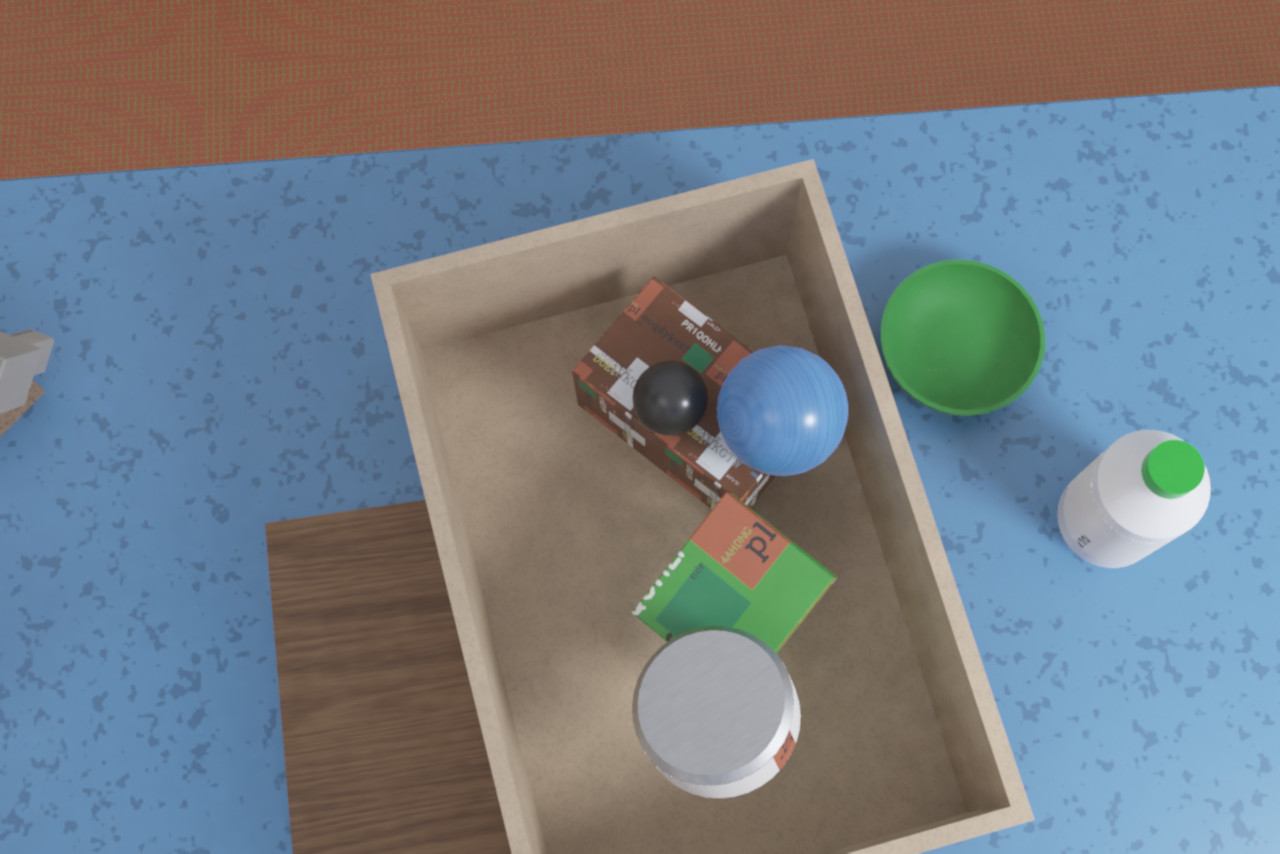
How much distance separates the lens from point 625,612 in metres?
0.929

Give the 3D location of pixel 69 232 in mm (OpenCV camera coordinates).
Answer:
(-373, -127, 1005)

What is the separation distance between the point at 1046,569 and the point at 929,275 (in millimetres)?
196

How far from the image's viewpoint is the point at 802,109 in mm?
1857

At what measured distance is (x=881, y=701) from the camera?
91.3 centimetres

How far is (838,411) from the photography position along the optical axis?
82.9 centimetres

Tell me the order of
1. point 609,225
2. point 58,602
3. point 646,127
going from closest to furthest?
point 609,225 < point 58,602 < point 646,127

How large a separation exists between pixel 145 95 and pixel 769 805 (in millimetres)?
1342

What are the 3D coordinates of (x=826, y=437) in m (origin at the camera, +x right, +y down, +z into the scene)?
(0.100, 0.006, 0.826)

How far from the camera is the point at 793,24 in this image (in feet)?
6.195

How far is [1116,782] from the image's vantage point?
90.3cm

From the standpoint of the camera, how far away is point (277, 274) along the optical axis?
0.995 meters

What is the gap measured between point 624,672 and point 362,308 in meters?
0.288

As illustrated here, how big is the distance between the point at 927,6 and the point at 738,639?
1293 mm

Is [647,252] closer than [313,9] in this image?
Yes

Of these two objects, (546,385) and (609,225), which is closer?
(609,225)

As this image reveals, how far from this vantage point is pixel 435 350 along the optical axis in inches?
38.38
